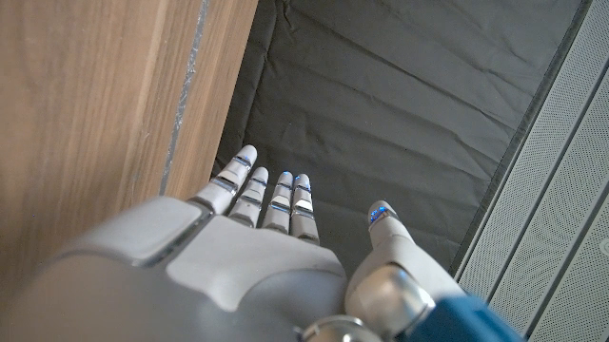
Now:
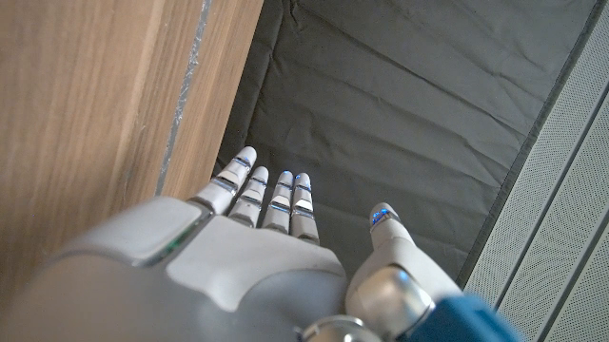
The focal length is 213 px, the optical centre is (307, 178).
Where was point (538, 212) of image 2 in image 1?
[531, 203]
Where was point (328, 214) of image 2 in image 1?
[326, 210]
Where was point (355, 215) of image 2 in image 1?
[352, 209]
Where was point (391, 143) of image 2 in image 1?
[384, 140]
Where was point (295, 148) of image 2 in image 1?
[291, 147]
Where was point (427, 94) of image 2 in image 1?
[418, 91]
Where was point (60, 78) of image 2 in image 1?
[79, 100]
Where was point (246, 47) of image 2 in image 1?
[242, 50]
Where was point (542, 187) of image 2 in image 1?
[534, 180]
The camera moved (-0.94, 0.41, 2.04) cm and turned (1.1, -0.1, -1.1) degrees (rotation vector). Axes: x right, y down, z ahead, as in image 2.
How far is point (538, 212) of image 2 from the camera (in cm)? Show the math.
Match in image 1: (531, 203)
Lens distortion: small
Without the rotation = (531, 203) rotated by (-1.1, 0.1, 1.1) degrees = (532, 212)
Parallax in x = 532 - 538 = -6 px, too small to triangulate
Depth by eye ≈ 114.6 cm
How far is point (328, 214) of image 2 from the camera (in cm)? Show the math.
Match in image 1: (326, 210)
Lens distortion: small
Without the rotation = (326, 210) rotated by (-1.1, 0.1, 1.1) degrees = (326, 215)
Parallax in x = 326 - 328 = -2 px, too small to triangulate
Depth by eye ≈ 58.2 cm
